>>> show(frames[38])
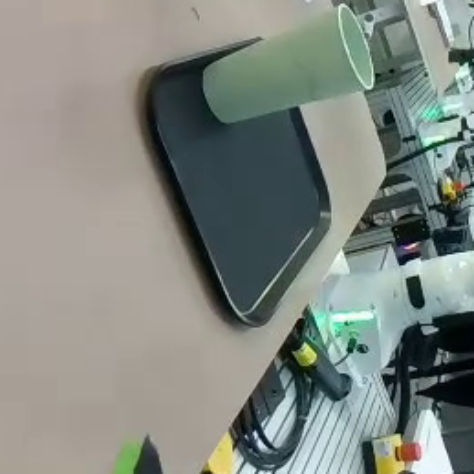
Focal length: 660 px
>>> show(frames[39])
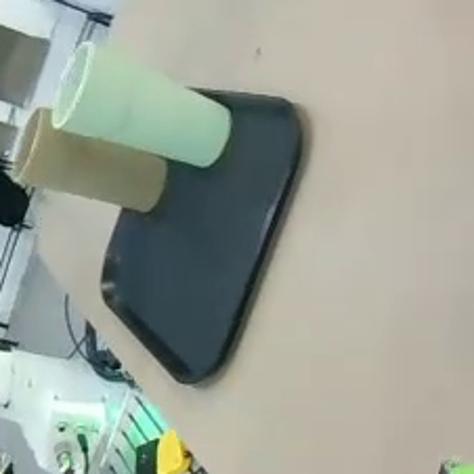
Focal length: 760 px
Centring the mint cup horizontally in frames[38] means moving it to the left.
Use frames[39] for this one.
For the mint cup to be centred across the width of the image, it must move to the right.
